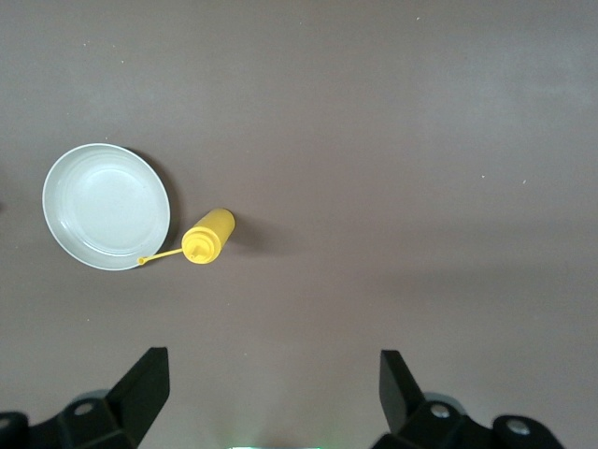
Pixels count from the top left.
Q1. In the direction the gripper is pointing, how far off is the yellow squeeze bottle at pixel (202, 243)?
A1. Close to 270 millimeters.

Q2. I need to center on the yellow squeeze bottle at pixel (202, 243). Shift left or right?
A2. Left, judging by the image.

